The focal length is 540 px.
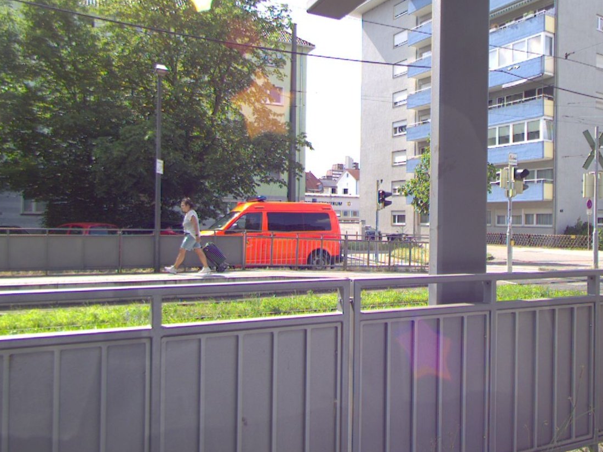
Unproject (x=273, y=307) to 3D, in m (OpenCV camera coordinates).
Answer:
(-0.44, 1.29, 9.03)

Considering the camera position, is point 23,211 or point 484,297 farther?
point 23,211

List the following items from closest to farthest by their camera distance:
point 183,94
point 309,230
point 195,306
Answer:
1. point 195,306
2. point 309,230
3. point 183,94

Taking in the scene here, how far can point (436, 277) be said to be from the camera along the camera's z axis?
13084mm

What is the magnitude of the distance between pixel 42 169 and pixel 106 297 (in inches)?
528

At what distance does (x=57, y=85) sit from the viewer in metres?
24.4

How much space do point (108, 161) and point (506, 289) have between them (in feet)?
49.3

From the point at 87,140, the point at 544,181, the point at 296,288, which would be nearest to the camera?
the point at 296,288

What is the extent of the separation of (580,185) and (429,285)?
28.0ft

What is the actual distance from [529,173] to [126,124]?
2800cm

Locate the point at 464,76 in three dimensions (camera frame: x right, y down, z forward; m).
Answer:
(0.78, -0.69, 2.49)

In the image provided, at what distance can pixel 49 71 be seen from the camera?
21247 millimetres

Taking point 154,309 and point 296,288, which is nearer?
point 154,309

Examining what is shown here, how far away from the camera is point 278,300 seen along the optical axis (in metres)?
9.78

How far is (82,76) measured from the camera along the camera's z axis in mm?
24214

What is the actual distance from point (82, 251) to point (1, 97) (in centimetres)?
1213

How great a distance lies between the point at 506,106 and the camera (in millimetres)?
36470

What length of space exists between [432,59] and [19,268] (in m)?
11.7

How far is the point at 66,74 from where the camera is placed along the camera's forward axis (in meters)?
22.5

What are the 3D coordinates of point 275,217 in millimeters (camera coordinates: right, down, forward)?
(-726, -242, 16336)

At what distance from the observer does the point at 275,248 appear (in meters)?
16.0

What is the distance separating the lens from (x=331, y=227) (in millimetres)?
16705

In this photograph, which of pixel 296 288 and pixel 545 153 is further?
pixel 545 153
